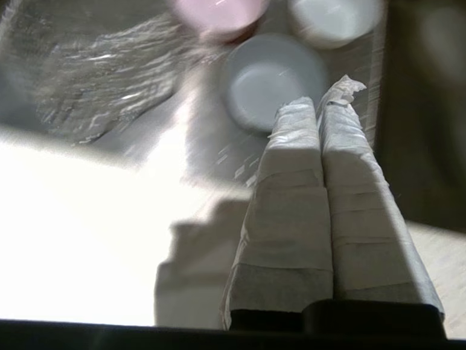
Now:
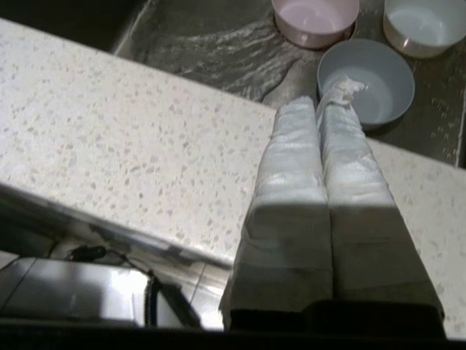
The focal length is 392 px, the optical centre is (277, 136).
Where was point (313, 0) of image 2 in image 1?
out of view
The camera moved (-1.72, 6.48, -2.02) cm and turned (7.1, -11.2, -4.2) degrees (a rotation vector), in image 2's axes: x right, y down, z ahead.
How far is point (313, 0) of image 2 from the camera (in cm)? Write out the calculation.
Match in image 1: out of view, so can't triangulate
Depth: about 58.4 cm
